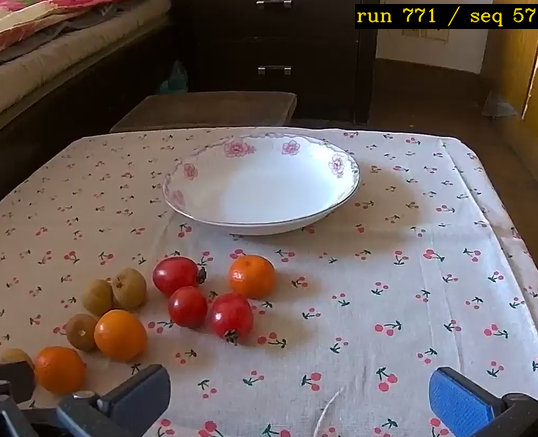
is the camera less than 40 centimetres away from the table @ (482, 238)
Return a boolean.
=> True
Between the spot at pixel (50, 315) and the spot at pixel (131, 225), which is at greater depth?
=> The spot at pixel (131, 225).
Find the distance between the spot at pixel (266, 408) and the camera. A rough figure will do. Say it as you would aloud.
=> Twenty-one centimetres.
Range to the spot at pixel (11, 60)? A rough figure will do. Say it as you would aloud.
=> Forty-nine centimetres.
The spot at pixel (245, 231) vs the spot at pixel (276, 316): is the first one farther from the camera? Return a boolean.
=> True
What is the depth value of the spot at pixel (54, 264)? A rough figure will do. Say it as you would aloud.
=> Thirty-three centimetres.
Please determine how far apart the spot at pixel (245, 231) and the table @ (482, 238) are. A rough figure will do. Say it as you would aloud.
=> Twenty-one centimetres.
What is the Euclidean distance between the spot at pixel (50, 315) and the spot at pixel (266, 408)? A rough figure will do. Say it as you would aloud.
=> Nineteen centimetres.
